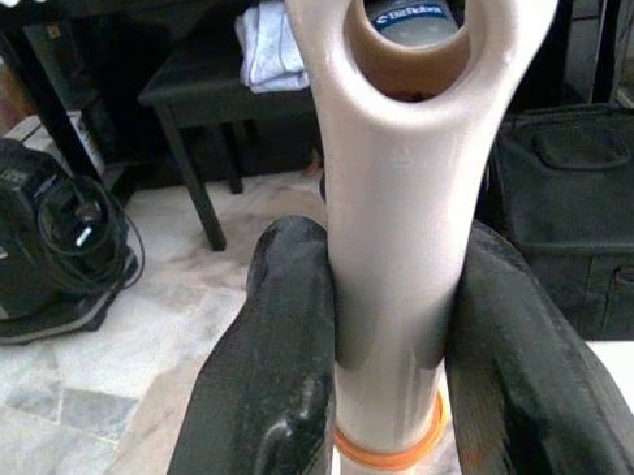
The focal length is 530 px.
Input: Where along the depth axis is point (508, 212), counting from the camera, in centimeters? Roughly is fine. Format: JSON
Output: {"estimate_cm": 93}
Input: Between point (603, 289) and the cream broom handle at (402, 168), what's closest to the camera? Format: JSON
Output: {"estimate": "cream broom handle at (402, 168)"}
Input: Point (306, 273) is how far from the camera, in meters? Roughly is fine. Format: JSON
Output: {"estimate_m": 0.08}
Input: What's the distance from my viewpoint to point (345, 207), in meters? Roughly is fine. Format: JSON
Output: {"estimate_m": 0.07}
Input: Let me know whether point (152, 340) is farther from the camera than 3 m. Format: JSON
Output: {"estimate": false}
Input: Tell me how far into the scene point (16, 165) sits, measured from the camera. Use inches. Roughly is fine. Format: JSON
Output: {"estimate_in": 44}
